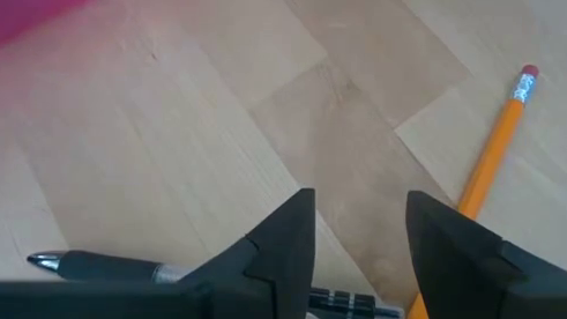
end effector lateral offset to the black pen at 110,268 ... 4 inches to the left
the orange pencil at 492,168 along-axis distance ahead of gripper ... 2 inches
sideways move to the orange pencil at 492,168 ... 2 inches to the right
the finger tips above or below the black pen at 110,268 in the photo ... above
